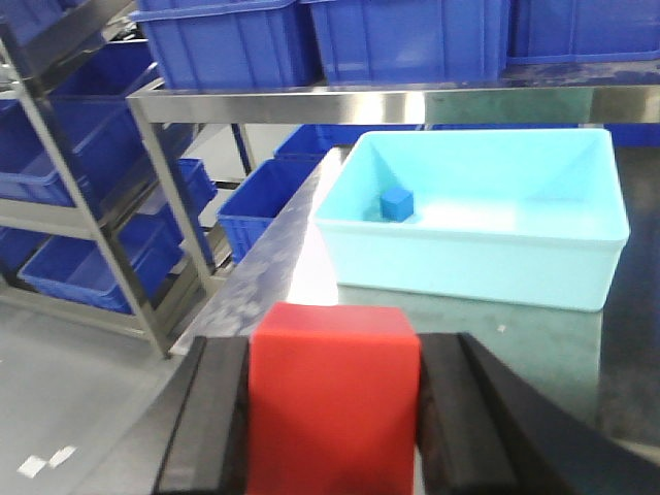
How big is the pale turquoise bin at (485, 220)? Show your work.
True size ≈ 29.6 cm
Edge pixels: (316, 220), (626, 220)
Apparent size = 626 - 316 = 310 px
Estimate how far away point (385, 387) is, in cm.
10.0
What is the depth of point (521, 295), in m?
0.52
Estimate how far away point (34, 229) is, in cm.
147.2
